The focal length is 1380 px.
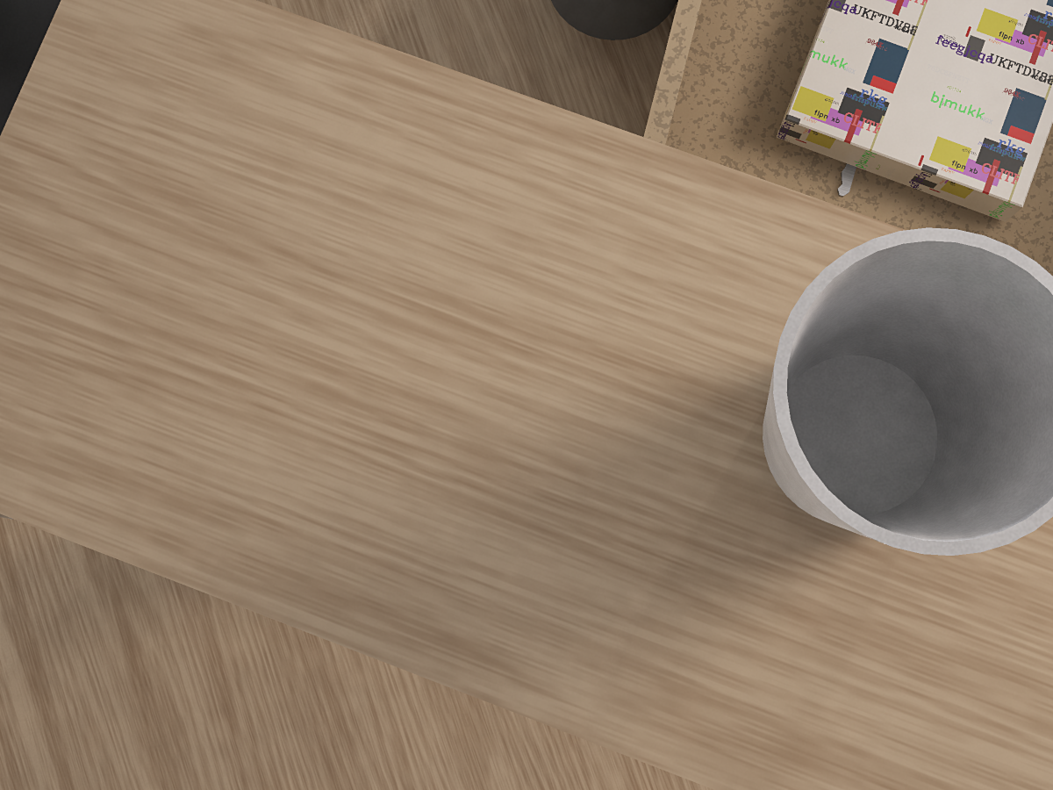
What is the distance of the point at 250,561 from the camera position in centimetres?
38.6

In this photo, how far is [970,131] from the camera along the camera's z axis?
689mm

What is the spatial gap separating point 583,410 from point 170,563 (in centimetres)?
12.4

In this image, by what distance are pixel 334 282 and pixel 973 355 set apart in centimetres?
17.7

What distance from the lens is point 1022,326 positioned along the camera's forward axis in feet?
1.060

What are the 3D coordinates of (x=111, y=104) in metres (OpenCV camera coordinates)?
(-0.123, -0.086, 0.407)

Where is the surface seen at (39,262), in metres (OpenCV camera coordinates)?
(-0.142, -0.039, 0.400)

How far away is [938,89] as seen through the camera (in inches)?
27.27

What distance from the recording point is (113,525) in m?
0.388

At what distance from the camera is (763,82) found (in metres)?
0.727

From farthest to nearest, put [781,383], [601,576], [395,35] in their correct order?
[395,35] > [601,576] > [781,383]

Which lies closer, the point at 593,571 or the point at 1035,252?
the point at 593,571

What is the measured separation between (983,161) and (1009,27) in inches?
2.83

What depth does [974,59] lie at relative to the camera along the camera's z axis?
0.695m

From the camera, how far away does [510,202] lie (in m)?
0.400

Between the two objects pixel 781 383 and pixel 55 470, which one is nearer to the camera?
pixel 781 383

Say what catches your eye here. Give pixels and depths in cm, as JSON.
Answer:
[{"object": "cup", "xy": [919, 393], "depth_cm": 38.6}]

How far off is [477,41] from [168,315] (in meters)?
0.386
